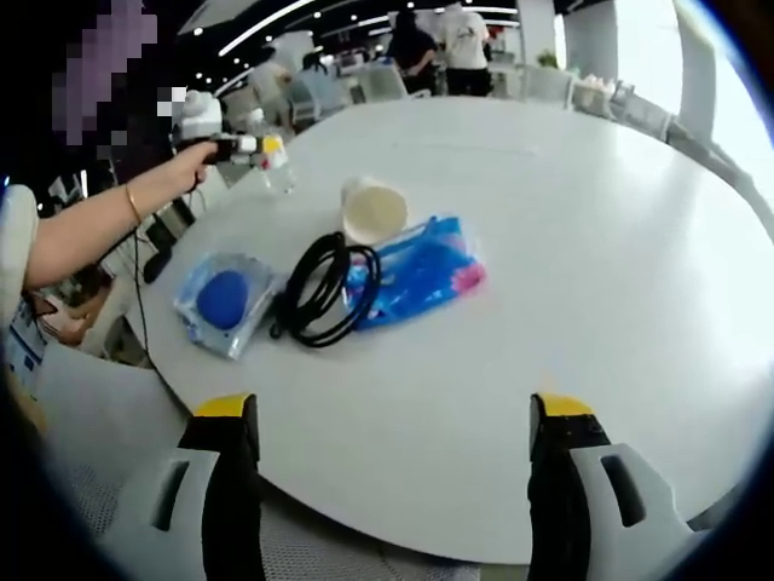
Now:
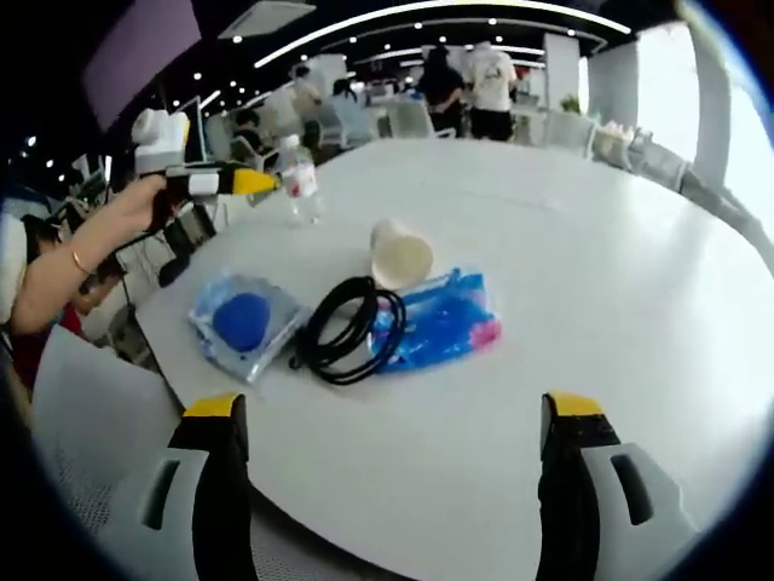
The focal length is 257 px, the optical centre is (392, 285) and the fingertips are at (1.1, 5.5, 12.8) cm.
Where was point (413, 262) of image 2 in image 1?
[386, 214]
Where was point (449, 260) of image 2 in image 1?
[425, 210]
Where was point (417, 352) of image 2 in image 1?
[397, 304]
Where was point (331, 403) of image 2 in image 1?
[313, 368]
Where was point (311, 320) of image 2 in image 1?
[288, 285]
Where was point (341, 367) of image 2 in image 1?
[318, 328]
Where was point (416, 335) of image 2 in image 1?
[394, 287]
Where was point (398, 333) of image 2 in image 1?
[374, 286]
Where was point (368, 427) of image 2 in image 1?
[351, 389]
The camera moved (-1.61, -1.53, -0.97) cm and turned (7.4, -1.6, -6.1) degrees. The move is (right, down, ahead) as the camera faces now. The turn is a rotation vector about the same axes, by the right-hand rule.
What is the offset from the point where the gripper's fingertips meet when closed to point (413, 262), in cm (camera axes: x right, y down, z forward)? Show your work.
Same point in image 1: (386, 214)
Lens distortion: small
Without the rotation = (386, 214) rotated by (-7.4, 1.6, 6.1) degrees = (399, 249)
Parallax in x = 399 - 413 = -14 px
Pixels from centre = 399 - 392 = 7 px
Depth = (focal length * move right - pixels from centre * move ahead) / parallax = (257 * (-1.61) - 7 * (-0.97)) / (-14) = (-413.77 - (-6.79)) / (-14) = -406.98 / (-14) = 29.1 cm
Right of the camera = (x - centre x) * depth / focal length = (413 - 392) * 29.1 / 257 = 2.4 cm
Down from the camera = (y - centre y) * depth / focal length = (262 - 285) * 29.1 / 257 = -2.6 cm
Offset = (right, down, depth) - fingertips = (2.4, -2.6, 29.1) - (1.1, 5.5, 12.8) = (1.3, -8.1, 16.3) cm
If I closed now, would that point be between the fingertips? no
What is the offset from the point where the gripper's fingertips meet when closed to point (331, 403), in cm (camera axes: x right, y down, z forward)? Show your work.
Same point in image 1: (313, 368)
Lens distortion: small
Without the rotation = (313, 368) rotated by (-7.4, 1.6, 6.1) degrees = (307, 396)
Parallax in x = 307 - 331 = -24 px
Pixels from centre = 307 - 392 = -85 px
Depth = (focal length * move right - pixels from centre * move ahead) / parallax = (257 * (-1.61) - (-85) * (-0.97)) / (-24) = (-413.77 - 82.45) / (-24) = -496.22 / (-24) = 20.7 cm
Right of the camera ≈ -5.4 cm
Down from the camera ≈ 10.5 cm
Offset = (right, down, depth) - fingertips = (-5.4, 10.5, 20.7) - (1.1, 5.5, 12.8) = (-6.5, 5.0, 7.9) cm
If I closed now, would that point be between the fingertips? no
